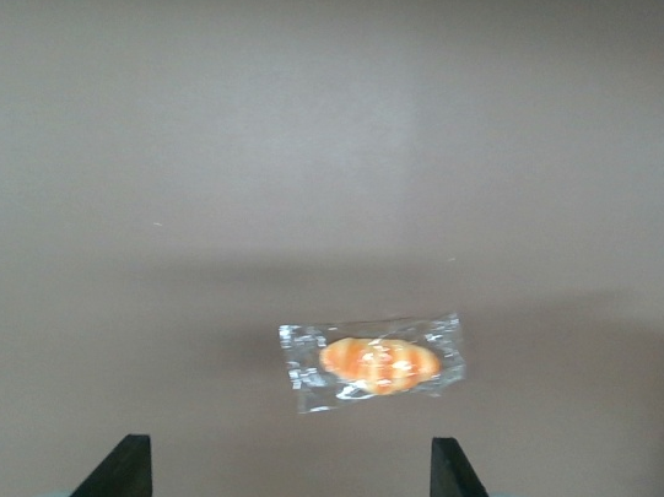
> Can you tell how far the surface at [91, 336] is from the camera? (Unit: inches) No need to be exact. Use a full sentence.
The camera is separated from the surface at [91, 336] by 21in.
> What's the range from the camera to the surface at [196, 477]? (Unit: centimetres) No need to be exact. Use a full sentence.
The range from the camera to the surface at [196, 477] is 57cm.
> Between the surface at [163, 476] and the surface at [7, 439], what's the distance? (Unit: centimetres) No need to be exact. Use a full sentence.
Between the surface at [163, 476] and the surface at [7, 439], the distance is 19cm.
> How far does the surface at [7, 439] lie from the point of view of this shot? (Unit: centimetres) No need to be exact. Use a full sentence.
From the viewpoint of this photo, the surface at [7, 439] is 55cm away.
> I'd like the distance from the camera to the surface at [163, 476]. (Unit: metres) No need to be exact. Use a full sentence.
The camera is separated from the surface at [163, 476] by 0.56m.
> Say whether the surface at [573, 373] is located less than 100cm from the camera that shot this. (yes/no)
Yes
